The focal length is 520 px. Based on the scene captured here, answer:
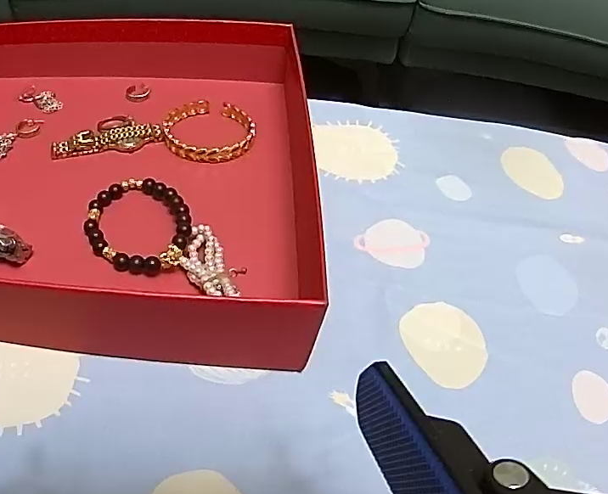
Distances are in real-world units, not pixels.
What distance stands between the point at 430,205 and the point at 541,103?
1044 millimetres

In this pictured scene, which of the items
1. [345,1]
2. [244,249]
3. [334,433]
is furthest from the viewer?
[345,1]

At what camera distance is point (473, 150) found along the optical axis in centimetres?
35.2

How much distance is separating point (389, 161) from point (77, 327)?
0.216 metres

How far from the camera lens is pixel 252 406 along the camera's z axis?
0.674 ft

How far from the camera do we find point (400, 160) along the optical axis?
331mm

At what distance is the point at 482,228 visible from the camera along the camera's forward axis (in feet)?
0.982

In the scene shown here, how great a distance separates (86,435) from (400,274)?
6.57 inches

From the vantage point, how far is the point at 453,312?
0.254 meters

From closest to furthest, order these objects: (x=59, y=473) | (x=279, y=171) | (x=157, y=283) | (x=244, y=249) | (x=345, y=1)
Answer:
(x=59, y=473) → (x=157, y=283) → (x=244, y=249) → (x=279, y=171) → (x=345, y=1)

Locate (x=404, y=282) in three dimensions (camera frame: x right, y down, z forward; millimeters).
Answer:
(52, 18, 263)

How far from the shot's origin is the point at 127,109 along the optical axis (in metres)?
0.332

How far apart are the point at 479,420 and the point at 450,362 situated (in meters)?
0.031

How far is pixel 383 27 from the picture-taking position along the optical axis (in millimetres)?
833

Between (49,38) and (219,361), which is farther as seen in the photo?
(49,38)

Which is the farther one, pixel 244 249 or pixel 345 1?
pixel 345 1

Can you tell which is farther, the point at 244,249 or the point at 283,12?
the point at 283,12

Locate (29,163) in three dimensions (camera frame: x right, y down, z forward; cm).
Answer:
(-16.6, -5.1, 28.4)

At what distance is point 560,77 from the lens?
2.950ft

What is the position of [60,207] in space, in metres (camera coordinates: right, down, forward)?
(-0.132, -0.021, 0.263)

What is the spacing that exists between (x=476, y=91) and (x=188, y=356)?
103.4 cm

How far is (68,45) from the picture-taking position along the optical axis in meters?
0.333

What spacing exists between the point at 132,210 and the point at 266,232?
0.239 ft
